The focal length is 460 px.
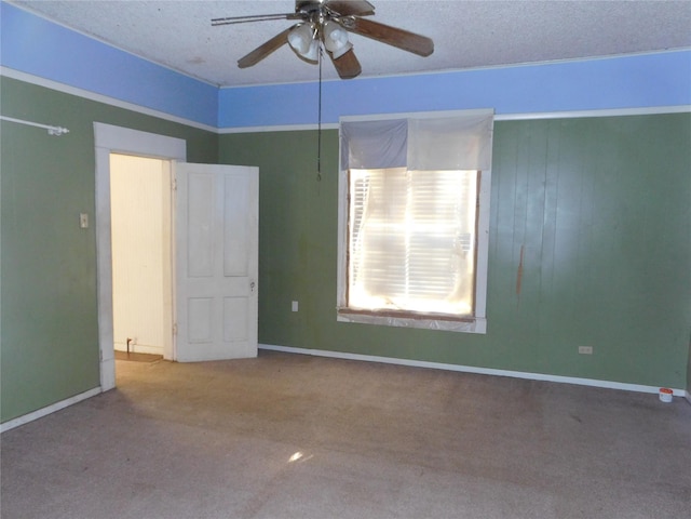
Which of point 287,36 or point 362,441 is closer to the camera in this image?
point 287,36

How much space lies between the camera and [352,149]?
4762 mm

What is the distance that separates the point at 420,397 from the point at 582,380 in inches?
62.6

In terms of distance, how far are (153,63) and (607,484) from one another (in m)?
4.79

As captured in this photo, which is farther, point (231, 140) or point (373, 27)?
point (231, 140)

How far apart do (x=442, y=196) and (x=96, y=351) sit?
3.38 m

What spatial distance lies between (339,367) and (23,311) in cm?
274

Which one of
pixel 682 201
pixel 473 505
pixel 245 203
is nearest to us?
pixel 473 505

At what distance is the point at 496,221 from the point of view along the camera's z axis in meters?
4.43

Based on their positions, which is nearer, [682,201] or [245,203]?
[682,201]

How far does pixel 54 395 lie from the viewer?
3516 millimetres

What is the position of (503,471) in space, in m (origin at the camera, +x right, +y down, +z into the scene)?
(0.94, 1.26, 2.77)

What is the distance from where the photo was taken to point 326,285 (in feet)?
16.4

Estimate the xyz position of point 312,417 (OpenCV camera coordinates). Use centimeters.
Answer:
(-25, 119, 349)

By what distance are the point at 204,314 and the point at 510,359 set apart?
307cm

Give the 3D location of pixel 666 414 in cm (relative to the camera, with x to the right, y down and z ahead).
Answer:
(252, 122, 365)

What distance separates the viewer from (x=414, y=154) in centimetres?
453

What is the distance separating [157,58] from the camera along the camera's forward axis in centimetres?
425

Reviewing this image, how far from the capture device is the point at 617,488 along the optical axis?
262 cm

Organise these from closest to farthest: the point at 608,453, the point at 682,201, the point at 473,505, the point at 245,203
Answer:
1. the point at 473,505
2. the point at 608,453
3. the point at 682,201
4. the point at 245,203

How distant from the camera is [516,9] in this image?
3176 mm

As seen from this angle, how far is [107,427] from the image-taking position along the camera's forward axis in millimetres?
3273

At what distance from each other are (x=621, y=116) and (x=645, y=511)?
3166 mm
